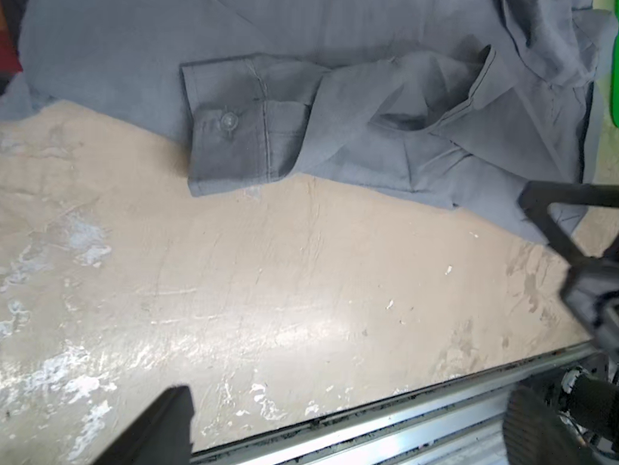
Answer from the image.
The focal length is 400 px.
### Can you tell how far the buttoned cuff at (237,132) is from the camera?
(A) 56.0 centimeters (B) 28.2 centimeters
B

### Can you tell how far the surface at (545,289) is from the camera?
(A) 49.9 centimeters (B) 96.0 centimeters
A

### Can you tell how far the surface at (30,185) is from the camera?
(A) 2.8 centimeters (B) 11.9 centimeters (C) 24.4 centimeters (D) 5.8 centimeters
C

